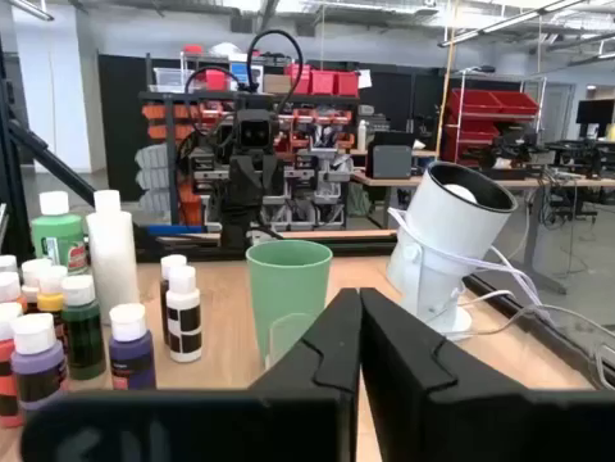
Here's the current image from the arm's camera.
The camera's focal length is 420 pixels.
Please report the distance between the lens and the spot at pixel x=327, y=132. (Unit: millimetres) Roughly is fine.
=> 2262 millimetres.
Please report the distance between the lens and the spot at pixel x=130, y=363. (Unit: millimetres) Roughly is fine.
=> 337 millimetres.
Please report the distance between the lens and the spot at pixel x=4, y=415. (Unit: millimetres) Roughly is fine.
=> 345 millimetres.
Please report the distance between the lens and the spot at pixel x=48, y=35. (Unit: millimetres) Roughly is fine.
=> 3930 millimetres.
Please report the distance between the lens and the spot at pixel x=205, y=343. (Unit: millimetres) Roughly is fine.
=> 483 millimetres.
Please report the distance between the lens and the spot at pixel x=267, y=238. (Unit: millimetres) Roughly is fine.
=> 796 millimetres.
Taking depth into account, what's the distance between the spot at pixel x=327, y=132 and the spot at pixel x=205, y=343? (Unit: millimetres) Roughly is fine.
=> 1910 millimetres.
